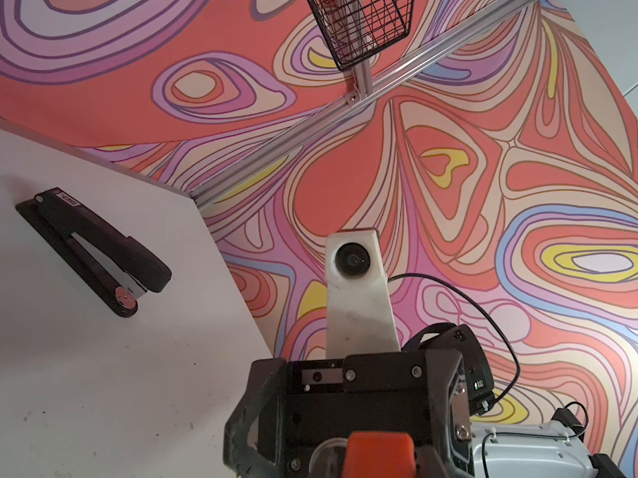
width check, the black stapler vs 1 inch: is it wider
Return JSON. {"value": true}
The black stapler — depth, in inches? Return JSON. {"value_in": 17.5}
